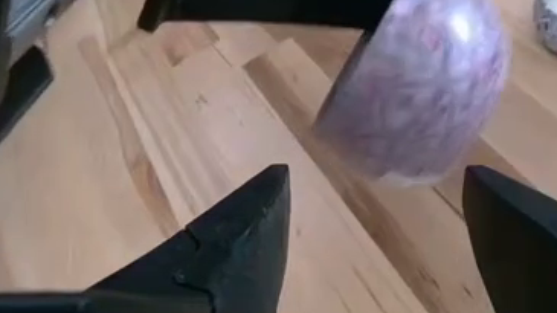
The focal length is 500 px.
The tin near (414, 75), left or right of the fingertips, and how much in cm? 0.7 cm right
How much does the wrist need to advance for the fingertips to be even with the tin in cm? Approximately 1.6 cm
Looking through the wrist camera, do I go up or down to face the tin head-on? Up
